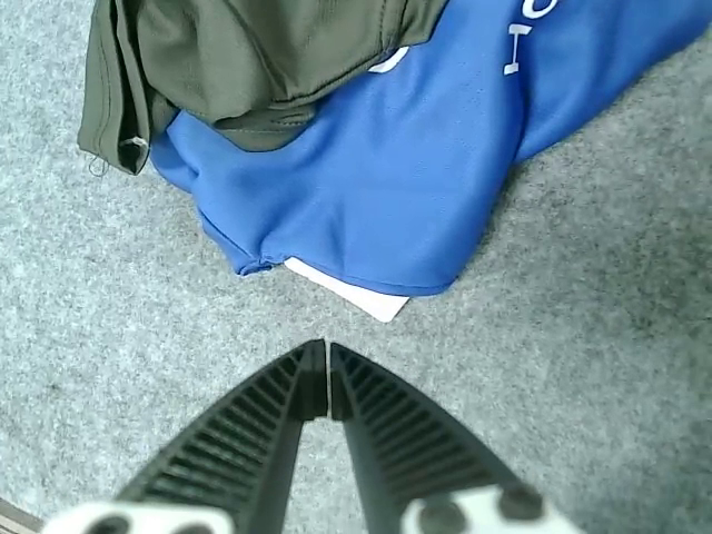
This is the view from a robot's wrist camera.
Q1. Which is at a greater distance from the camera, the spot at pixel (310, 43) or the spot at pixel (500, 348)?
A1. The spot at pixel (500, 348).

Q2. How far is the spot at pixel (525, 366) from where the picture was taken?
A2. About 0.232 meters.

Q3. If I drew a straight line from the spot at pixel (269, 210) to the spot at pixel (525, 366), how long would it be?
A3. About 0.137 meters.

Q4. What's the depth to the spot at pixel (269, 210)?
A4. About 0.226 meters.

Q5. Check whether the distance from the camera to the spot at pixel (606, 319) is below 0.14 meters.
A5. No.

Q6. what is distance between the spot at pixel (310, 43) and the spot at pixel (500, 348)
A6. About 0.156 meters.

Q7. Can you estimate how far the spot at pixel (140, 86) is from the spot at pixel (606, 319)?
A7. About 0.228 meters.

